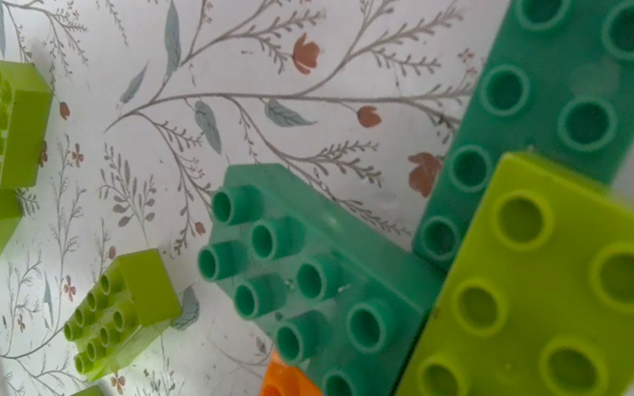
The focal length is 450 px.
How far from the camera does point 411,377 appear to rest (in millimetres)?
87

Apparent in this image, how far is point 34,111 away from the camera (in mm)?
263

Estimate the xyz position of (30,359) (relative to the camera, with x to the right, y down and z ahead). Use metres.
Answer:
(-0.197, 0.104, 0.322)

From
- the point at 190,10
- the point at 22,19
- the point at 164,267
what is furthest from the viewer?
the point at 22,19

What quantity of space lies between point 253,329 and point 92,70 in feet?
0.50

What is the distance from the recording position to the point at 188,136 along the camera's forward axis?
19.0 centimetres

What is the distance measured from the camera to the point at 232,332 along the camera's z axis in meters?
0.18

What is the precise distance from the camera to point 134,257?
7.98 inches

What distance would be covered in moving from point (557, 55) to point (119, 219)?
210 millimetres

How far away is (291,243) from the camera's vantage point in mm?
110

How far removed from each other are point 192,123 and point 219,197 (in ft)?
0.26

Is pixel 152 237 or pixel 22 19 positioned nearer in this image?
pixel 152 237

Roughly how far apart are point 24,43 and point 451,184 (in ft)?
0.96

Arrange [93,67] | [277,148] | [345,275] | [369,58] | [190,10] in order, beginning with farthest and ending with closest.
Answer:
[93,67]
[190,10]
[277,148]
[369,58]
[345,275]

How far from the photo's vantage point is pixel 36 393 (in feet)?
1.05

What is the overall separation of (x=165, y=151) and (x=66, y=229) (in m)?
0.11

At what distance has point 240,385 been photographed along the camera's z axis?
184 millimetres

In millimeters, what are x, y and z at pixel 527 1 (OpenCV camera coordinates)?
(41, -35, 84)

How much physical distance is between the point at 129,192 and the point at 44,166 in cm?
9.5

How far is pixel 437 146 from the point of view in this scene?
0.12m

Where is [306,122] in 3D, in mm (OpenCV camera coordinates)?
(-3, -24, 150)

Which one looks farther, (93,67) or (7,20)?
(7,20)

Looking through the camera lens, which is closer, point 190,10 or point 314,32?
point 314,32
